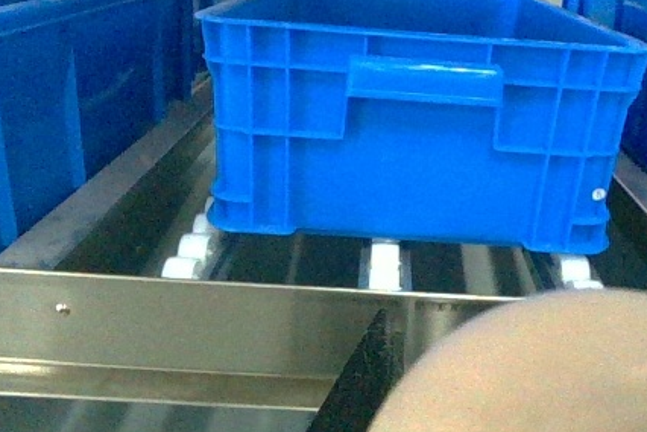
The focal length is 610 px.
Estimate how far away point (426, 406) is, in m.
0.080
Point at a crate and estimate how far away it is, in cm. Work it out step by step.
Location: (441, 110)
Opposite edges: (215, 96), (623, 122)
Apparent size = √((623 - 215)² + (122 - 96)²) = 409 px
True size ≈ 28.7 cm
Distance from the camera = focal length × true size / apparent size = 610 × 28.7 / 409 = 42.8 cm
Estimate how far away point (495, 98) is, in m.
0.404
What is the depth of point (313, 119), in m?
0.429
